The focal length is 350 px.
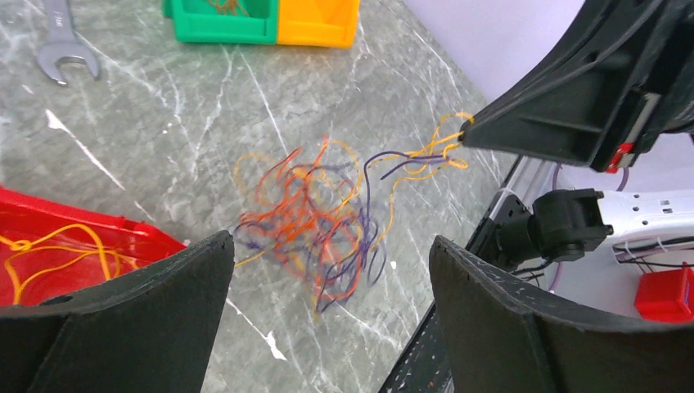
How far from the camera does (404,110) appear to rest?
565 mm

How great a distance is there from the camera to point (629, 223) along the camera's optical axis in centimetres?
41.5

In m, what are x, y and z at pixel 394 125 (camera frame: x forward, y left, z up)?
(0.542, -0.075, 0.112)

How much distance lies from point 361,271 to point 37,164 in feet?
1.098

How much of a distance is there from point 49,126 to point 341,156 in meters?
0.307

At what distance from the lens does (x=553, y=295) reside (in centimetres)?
8.6

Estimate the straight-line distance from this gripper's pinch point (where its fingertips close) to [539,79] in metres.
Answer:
0.165

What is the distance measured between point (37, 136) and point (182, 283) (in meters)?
0.325

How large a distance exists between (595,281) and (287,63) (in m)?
0.663

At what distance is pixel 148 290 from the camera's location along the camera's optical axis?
8.5 cm

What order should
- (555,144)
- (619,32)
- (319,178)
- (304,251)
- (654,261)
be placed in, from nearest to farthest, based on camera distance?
(619,32)
(555,144)
(304,251)
(319,178)
(654,261)

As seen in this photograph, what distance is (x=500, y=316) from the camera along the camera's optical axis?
80 millimetres

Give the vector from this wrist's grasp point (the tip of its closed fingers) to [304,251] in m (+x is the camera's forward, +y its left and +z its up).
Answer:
(0.250, 0.040, -0.042)

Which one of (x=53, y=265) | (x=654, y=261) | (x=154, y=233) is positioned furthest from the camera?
(x=654, y=261)

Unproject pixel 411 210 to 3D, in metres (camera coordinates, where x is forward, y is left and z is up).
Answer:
(0.497, -0.091, -0.017)

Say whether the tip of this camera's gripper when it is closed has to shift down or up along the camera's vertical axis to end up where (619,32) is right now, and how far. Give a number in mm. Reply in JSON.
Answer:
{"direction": "up", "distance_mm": 106}

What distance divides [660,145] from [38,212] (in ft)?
2.761

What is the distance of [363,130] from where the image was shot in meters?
0.508

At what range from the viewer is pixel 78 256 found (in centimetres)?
29.6

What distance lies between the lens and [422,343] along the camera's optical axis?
0.430 m

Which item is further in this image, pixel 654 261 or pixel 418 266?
pixel 654 261

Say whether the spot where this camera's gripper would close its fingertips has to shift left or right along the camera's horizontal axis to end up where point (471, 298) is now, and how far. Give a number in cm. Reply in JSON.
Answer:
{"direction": "right", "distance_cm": 4.1}

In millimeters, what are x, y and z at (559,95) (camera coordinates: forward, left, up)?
(209, -128, 62)

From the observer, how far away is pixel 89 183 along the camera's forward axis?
0.321 meters

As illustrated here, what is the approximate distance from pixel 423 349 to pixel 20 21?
54.9 centimetres

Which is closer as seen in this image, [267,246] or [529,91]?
[529,91]

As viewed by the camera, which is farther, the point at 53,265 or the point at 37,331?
the point at 53,265
